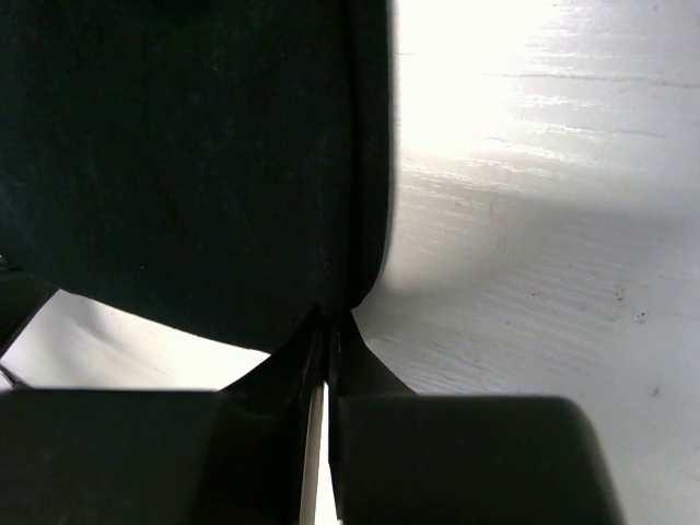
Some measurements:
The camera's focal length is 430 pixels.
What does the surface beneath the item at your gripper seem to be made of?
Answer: It seems to be wood with a visible grain.
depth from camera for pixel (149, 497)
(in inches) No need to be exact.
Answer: 1 in
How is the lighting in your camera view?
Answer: High contrast, with bright glare and deep shadows.
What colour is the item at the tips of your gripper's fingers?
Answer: It is a very dark colour, close to black with a green tint.
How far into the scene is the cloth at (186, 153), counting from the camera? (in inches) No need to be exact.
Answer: 6 in
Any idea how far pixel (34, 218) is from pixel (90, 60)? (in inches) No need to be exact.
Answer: 4 in
